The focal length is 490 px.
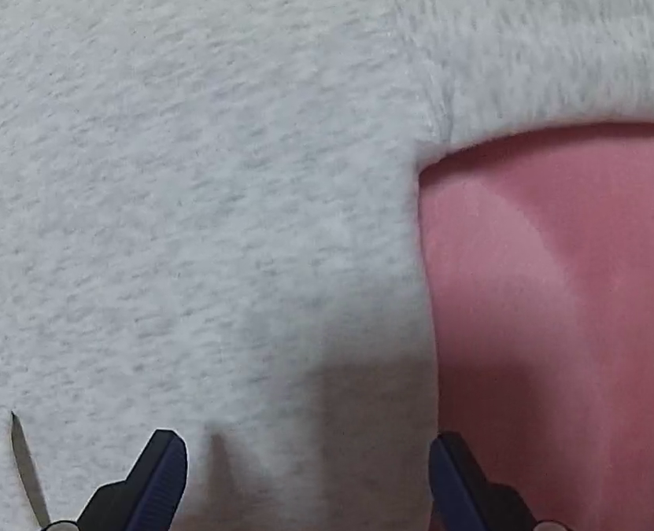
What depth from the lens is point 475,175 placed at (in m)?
0.134

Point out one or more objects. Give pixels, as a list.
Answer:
- light grey hoodie (165, 163)

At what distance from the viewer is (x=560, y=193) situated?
0.410ft

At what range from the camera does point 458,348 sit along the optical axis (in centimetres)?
13.4

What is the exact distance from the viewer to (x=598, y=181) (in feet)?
0.401

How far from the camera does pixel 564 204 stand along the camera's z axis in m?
0.125

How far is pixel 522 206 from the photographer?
5.09 inches

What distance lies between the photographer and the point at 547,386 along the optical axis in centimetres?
12.9

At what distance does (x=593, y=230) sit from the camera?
0.123m
